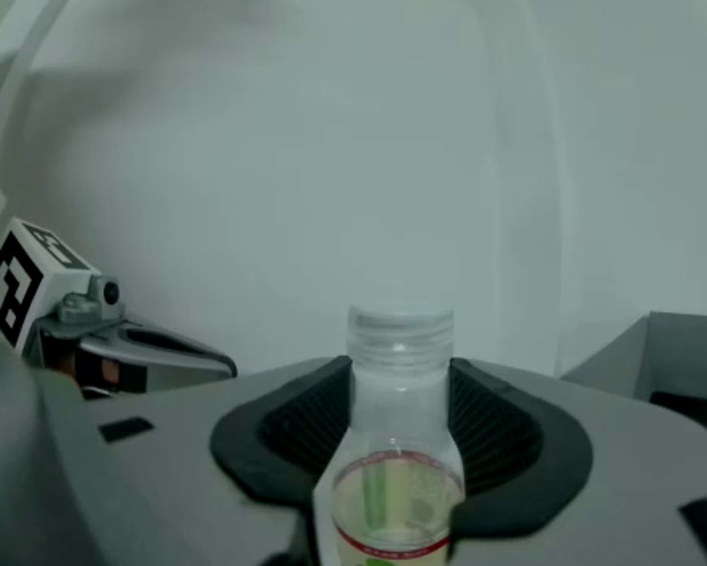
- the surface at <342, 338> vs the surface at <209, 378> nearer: the surface at <209, 378>
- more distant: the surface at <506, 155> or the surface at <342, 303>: the surface at <506, 155>
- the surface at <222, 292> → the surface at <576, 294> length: 63.3 centimetres
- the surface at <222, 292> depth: 29.1 centimetres
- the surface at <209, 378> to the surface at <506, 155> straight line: 63.6 centimetres
